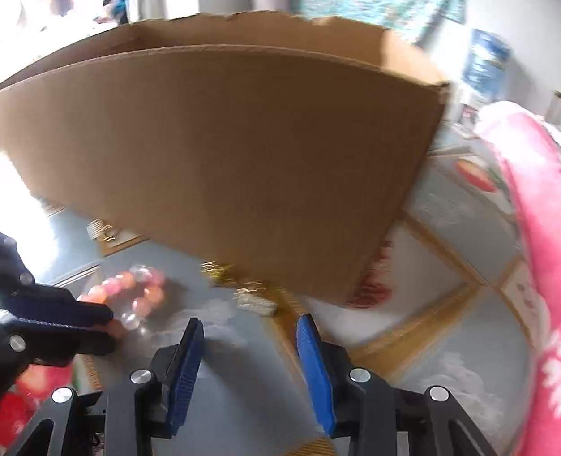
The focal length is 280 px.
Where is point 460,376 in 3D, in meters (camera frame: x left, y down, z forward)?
(-0.101, 0.076, 0.111)

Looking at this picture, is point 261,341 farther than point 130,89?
Yes

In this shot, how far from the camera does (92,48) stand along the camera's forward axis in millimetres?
215

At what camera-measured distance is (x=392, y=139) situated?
0.233ft

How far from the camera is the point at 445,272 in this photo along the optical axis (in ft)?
0.53

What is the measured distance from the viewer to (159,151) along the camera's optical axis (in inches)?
4.04

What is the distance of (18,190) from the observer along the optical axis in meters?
0.20

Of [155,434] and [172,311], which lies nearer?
[155,434]

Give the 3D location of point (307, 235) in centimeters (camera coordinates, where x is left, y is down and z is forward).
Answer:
(-1.1, 0.3, 11.1)

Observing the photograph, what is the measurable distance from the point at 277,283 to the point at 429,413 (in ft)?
0.32

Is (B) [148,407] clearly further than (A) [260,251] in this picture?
No

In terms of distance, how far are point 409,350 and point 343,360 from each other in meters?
0.06

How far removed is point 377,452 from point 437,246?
0.526 ft

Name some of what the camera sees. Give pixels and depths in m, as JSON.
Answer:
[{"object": "patterned tabletop", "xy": [453, 347], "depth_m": 0.124}]

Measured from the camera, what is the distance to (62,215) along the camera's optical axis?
0.17 meters

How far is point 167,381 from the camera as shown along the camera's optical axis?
0.243ft

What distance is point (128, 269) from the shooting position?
144 mm

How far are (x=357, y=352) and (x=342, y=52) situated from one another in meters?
0.28
